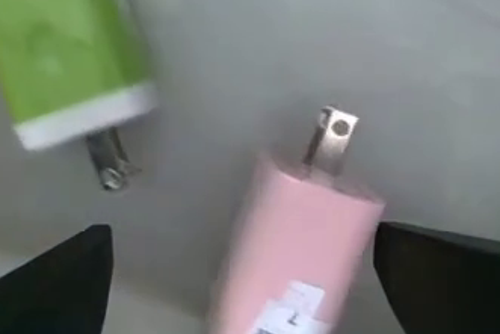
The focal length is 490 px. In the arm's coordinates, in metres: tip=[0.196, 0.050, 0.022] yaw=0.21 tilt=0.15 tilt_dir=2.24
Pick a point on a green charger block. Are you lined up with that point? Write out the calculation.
Green charger block: pixel (58, 49)
Spot straight below the gripper: (247, 202)
Error right in the image: about -0.042 m
Error up in the image: about 0.042 m
Image right, in the arm's axes = (cos(yaw), sin(yaw)) = (cos(0.21), sin(0.21)) = (0.978, 0.208)
Image up, in the arm's axes = (-sin(yaw), cos(yaw)) = (-0.208, 0.978)
Move = error right * image right + error up * image up = -0.042 * (0.978, 0.208) + 0.042 * (-0.208, 0.978) = (-0.050, 0.032) m
Goal = tip + move = (0.196, 0.050) + (-0.050, 0.032) = (0.146, 0.082) m
Length of the move = sqrt((-0.050)^2 + 0.032^2) = 0.059 m
Lined up (within 0.02 m)? 0.059 >= 0.02, so no
